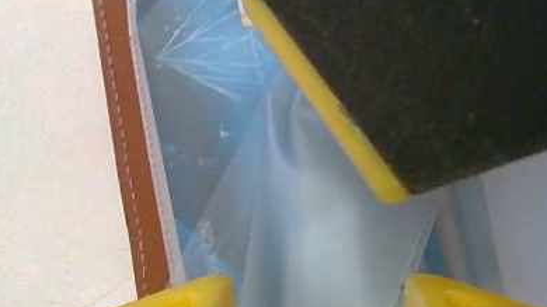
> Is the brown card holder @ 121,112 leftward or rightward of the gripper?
That's left.
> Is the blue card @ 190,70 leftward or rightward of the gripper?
That's left.
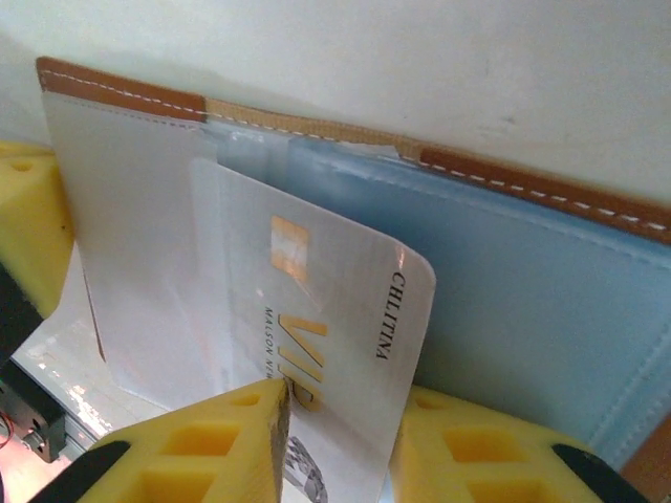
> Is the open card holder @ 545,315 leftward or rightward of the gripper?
That's right.
